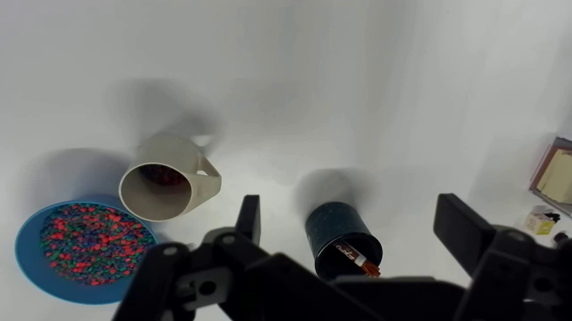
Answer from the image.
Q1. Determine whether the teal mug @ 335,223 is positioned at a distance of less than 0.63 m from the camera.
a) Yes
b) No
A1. a

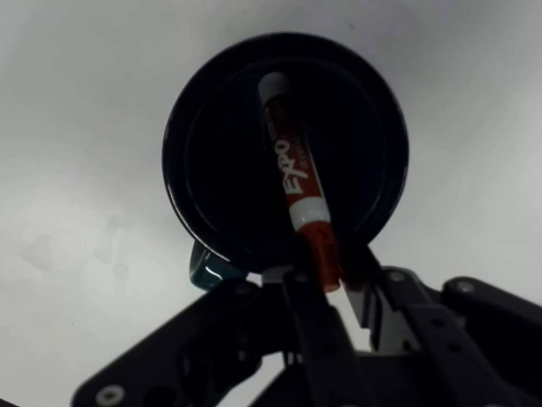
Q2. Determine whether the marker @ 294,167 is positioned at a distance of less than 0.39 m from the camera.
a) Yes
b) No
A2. a

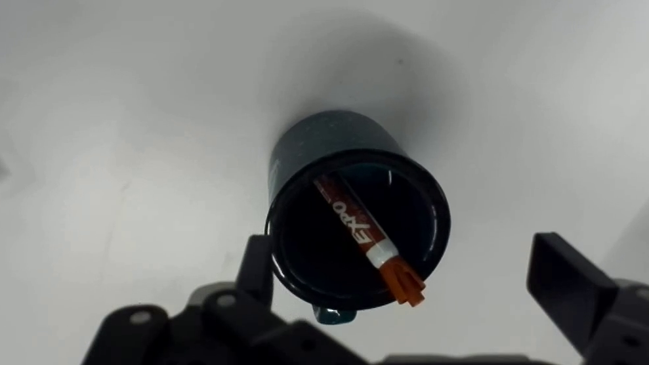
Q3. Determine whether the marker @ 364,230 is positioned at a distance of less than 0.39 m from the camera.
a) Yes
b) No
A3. a

